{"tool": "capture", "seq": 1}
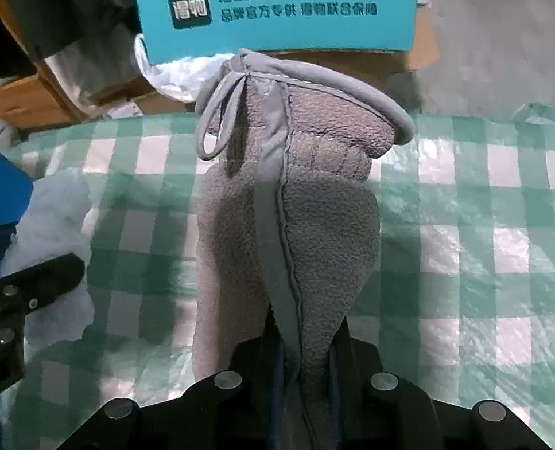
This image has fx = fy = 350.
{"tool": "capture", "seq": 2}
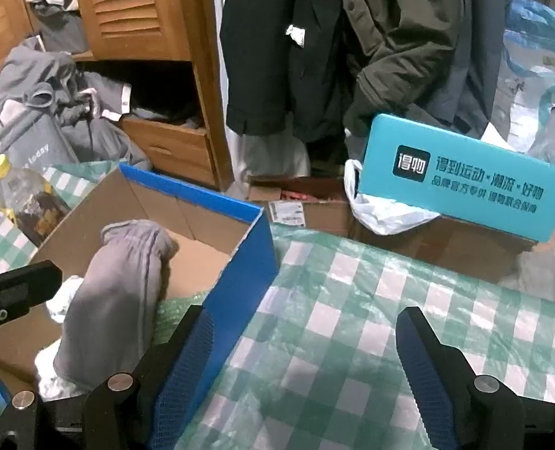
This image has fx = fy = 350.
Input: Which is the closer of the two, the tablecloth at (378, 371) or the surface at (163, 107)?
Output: The tablecloth at (378, 371).
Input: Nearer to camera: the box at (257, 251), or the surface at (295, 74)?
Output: The box at (257, 251).
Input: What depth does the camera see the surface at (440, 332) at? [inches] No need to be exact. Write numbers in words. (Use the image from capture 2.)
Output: Fourteen inches.
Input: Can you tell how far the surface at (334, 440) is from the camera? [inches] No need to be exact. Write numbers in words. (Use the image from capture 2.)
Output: Twelve inches.
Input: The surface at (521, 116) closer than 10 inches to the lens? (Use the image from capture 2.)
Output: No.
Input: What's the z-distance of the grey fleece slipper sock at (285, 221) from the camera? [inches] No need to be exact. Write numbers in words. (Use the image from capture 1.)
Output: Four inches.
